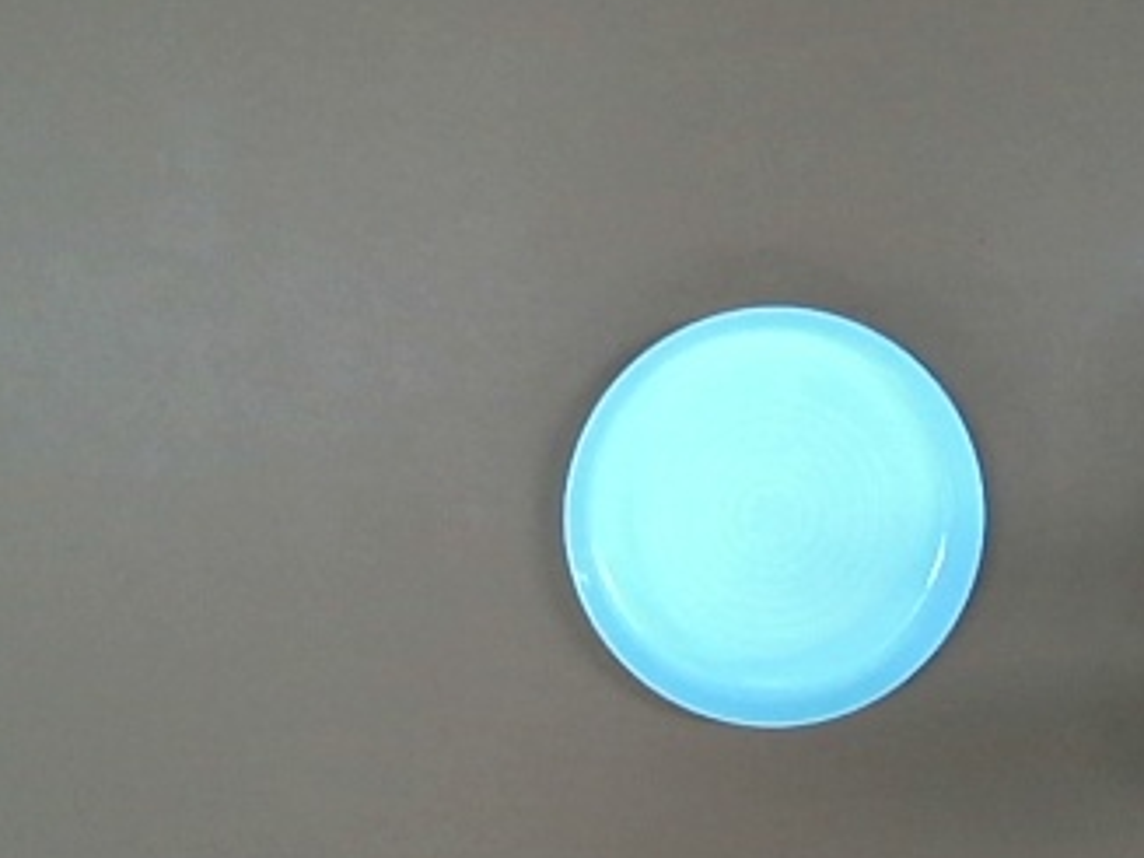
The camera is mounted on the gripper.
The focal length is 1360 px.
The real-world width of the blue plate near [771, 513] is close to 18.8 centimeters.
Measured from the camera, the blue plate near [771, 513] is 61.3 centimeters away.
